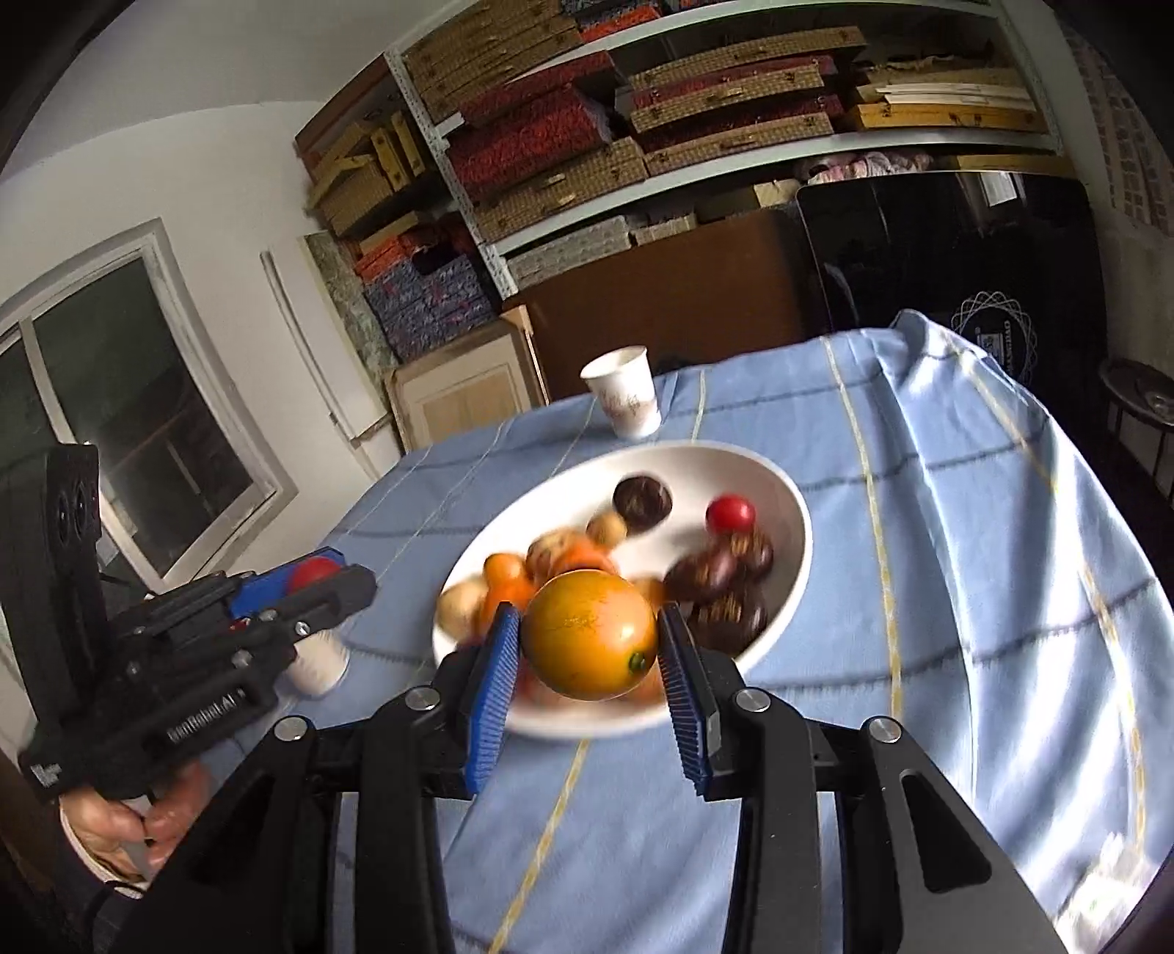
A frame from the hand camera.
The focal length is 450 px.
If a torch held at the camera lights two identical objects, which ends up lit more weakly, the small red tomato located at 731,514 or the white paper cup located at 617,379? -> the white paper cup
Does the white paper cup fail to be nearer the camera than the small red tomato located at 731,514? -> yes
